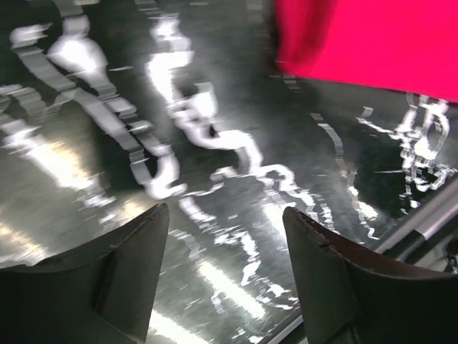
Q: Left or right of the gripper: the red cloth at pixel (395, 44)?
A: Right.
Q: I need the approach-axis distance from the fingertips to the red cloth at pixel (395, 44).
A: Approx. 6.1 centimetres.
